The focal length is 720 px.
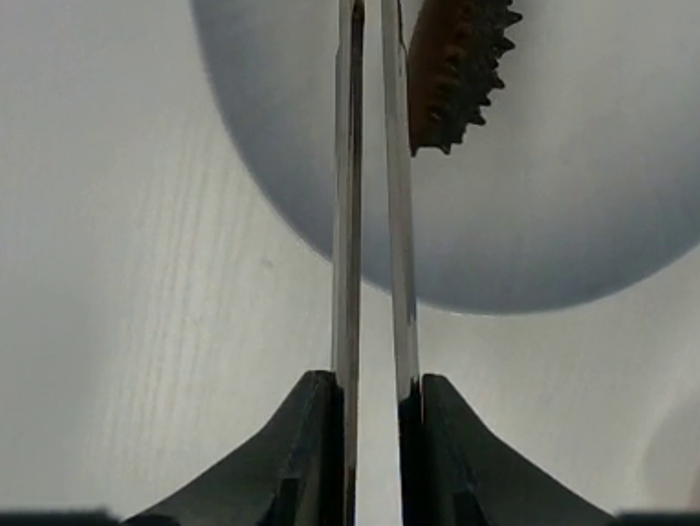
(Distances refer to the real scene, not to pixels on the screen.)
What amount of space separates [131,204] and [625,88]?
16.4 cm

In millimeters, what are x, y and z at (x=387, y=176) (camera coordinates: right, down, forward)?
(11, -26, 218)

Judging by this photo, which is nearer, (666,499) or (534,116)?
(534,116)

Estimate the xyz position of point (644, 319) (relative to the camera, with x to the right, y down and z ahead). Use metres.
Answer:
(0.097, 0.019, 0.232)

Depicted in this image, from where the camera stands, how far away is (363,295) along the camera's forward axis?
0.796ft

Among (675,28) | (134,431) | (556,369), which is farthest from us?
(134,431)

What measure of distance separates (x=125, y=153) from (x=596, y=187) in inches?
6.03

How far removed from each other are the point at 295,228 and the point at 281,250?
0.118ft

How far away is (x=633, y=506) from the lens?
25.7 centimetres

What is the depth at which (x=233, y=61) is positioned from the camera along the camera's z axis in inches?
8.21

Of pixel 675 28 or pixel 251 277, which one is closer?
pixel 675 28

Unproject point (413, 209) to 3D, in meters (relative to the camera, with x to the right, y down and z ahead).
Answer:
(0.020, -0.016, 0.221)

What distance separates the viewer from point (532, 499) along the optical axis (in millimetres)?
82

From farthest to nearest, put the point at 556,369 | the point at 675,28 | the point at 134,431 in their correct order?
1. the point at 134,431
2. the point at 556,369
3. the point at 675,28

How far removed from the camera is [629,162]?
8.33 inches

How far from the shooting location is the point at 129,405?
26.6 centimetres

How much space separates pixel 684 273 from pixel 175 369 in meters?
0.18

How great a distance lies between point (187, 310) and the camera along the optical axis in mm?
255

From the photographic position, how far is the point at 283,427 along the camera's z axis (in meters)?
0.11

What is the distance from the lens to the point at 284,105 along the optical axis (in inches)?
8.49

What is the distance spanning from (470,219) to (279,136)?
0.06m

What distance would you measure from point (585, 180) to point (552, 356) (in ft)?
0.20
